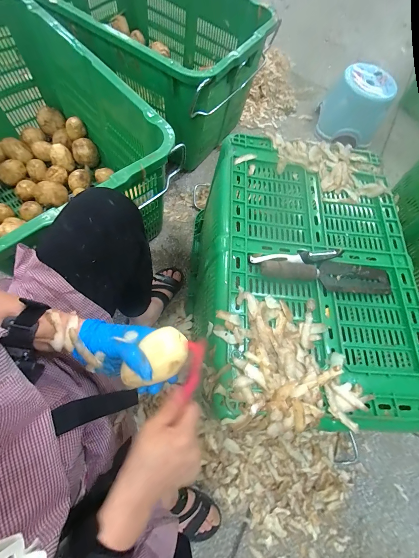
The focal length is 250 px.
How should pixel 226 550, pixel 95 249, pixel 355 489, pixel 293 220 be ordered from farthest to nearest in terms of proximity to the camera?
pixel 355 489 > pixel 226 550 > pixel 293 220 > pixel 95 249

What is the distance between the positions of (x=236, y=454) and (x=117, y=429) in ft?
1.06

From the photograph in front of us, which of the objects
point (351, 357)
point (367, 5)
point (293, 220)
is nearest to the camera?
point (351, 357)

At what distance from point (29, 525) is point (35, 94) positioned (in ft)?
3.49

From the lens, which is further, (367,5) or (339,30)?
(367,5)

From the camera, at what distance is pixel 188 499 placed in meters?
0.55

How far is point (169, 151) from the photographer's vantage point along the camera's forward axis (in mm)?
513

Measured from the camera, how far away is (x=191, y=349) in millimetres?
309

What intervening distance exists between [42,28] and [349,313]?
99.1cm

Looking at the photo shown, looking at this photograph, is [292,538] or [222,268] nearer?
[222,268]

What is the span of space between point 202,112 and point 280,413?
0.74 metres

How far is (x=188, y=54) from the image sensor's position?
95.0 centimetres

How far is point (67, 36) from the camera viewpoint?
0.59 metres

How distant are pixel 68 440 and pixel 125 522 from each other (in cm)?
10.9

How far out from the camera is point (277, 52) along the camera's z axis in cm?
116.8

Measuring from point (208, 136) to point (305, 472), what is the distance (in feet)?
3.31

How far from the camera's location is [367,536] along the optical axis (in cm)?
60.9

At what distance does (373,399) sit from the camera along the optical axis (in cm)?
38.7

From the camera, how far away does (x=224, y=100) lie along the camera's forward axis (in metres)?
0.74

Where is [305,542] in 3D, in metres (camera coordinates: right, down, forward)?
(0.227, 0.626, 0.598)

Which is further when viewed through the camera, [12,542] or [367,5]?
[367,5]

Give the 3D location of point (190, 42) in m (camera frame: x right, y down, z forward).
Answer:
(-0.069, -0.862, 0.918)

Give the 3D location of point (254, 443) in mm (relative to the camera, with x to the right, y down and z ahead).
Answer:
(110, 404, 618)
